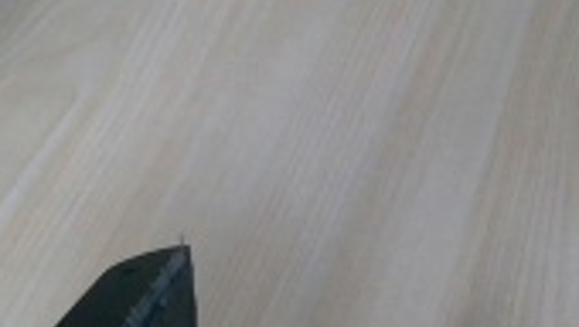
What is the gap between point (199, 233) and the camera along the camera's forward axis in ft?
0.656

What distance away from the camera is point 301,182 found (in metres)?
0.207

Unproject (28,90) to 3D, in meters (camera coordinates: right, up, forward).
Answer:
(-0.079, 0.022, 0.238)

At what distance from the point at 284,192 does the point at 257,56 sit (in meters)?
0.053

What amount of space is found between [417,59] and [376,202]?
0.054 m

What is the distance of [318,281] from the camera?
0.615 feet

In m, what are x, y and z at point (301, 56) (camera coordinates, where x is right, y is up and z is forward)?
(0.004, 0.033, 0.235)

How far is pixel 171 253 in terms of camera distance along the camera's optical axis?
10.4 centimetres

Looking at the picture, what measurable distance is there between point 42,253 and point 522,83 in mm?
145

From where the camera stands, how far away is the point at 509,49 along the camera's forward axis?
0.229 m

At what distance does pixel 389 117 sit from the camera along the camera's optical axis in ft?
0.713

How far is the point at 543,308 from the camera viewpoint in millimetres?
176

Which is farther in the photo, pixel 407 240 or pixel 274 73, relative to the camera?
pixel 274 73

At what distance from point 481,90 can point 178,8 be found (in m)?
0.103

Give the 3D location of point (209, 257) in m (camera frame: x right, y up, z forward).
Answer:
(-0.021, -0.025, 0.195)

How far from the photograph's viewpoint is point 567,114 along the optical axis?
21.1 centimetres

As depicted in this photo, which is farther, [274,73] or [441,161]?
[274,73]

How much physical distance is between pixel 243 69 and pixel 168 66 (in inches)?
0.93

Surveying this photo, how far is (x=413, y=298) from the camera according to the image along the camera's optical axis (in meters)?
0.181

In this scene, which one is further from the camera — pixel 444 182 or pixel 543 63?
pixel 543 63

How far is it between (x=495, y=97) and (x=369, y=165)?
45 millimetres
